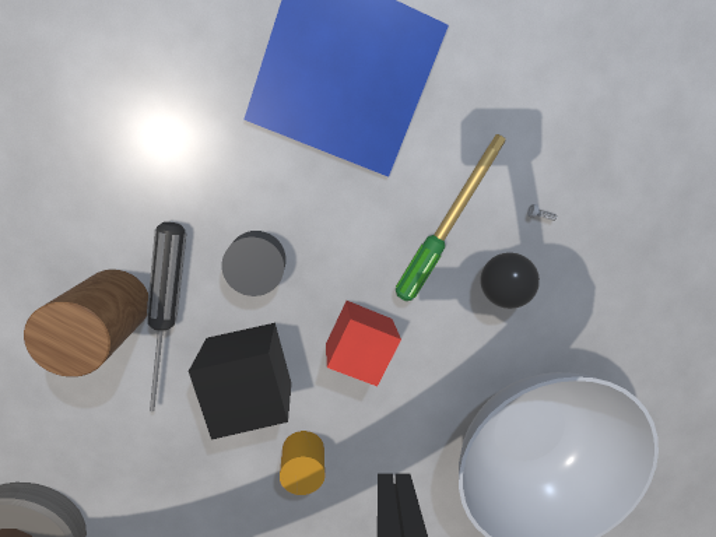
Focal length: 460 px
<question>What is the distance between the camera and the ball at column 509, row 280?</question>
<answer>12.2 inches.</answer>
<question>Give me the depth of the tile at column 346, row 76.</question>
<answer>11.7 inches.</answer>
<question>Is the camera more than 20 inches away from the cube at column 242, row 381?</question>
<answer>No.</answer>
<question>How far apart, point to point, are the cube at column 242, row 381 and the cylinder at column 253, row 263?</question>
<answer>3.0 inches.</answer>
